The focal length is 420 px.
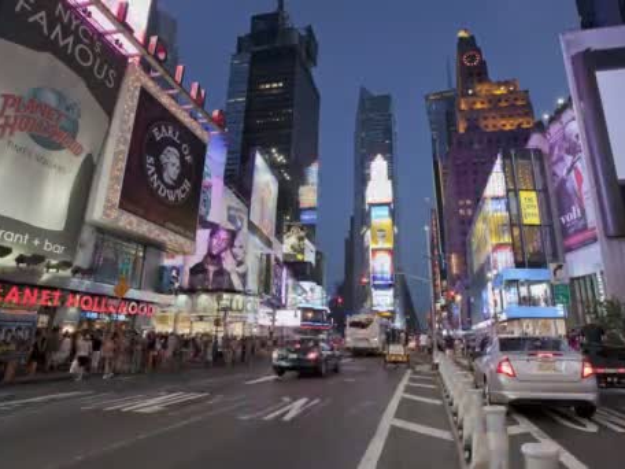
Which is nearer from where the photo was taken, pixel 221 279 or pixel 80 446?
pixel 80 446

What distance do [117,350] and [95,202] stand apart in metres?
8.59

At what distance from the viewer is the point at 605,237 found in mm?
30710

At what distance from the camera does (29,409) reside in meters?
10.0

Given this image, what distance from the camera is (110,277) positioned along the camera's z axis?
27148mm

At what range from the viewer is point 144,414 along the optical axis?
9011 mm

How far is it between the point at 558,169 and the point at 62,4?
43.5 m

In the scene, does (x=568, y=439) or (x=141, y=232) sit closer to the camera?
(x=568, y=439)

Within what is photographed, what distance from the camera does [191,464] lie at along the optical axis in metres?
5.32

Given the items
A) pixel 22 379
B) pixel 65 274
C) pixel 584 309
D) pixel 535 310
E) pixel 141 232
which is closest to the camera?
pixel 22 379

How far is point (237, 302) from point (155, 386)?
121ft

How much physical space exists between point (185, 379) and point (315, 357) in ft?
18.3

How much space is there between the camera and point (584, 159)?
33.2m

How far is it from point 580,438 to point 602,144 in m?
32.7

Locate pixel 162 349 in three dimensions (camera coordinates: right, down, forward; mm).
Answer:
(-8838, 6813, 25473)

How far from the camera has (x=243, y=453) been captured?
580 centimetres

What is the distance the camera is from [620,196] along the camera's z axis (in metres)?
29.8

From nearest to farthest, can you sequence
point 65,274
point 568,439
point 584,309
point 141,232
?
point 568,439 → point 65,274 → point 141,232 → point 584,309

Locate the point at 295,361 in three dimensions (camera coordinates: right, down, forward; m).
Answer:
(-0.69, 5.50, 18.11)

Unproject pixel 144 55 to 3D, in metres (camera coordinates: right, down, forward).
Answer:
(-10.97, -11.80, 28.34)

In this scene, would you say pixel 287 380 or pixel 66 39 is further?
pixel 66 39

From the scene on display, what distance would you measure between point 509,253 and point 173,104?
42.0m

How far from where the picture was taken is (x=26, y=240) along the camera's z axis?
68.8ft
